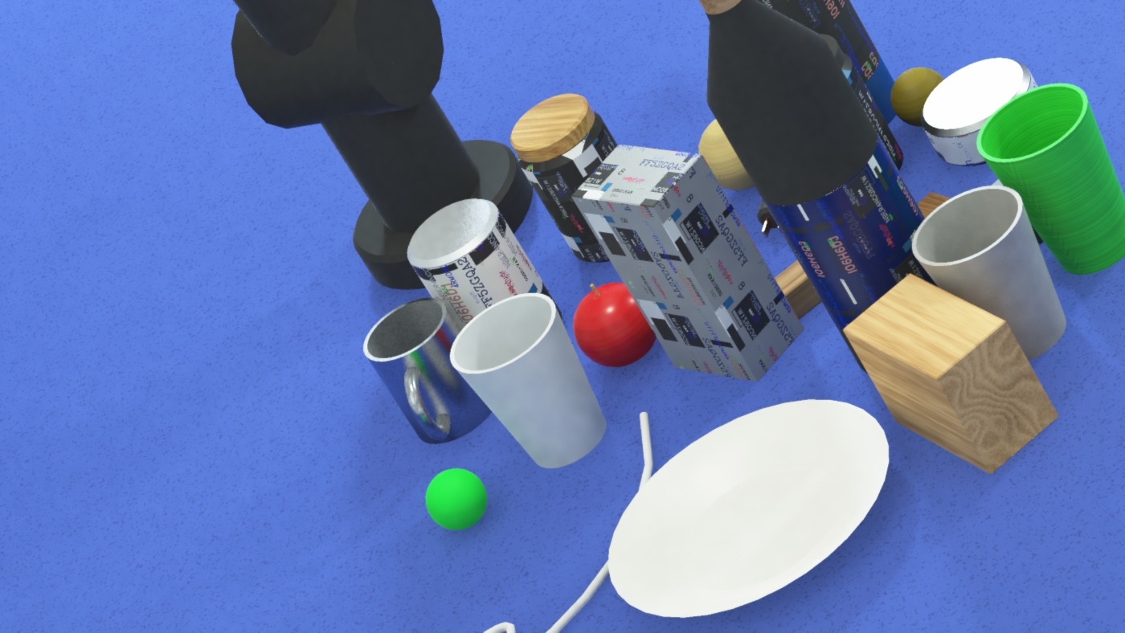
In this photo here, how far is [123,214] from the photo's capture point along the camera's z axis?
3897 millimetres

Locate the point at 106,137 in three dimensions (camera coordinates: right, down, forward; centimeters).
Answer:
(-39.0, -15.3, 402.2)

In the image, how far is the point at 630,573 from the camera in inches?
122.54

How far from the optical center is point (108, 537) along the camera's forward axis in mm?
3507

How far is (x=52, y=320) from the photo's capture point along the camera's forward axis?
12.509ft

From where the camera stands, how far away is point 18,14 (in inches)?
169.35

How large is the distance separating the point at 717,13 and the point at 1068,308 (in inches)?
12.54

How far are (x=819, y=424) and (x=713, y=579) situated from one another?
0.136 metres

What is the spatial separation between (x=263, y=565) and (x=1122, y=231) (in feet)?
2.205

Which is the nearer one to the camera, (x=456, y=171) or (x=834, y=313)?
(x=834, y=313)

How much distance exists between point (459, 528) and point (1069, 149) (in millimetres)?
510

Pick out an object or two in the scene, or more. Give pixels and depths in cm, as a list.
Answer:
- can [971, 106]: 332.6 cm
- block [951, 373]: 299.9 cm

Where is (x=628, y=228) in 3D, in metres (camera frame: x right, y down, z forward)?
(0.045, -0.060, 3.213)

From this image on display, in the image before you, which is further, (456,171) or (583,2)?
(583,2)

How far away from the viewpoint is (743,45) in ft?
10.005

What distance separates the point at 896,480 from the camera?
3082mm

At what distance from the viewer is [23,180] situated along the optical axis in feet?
13.238
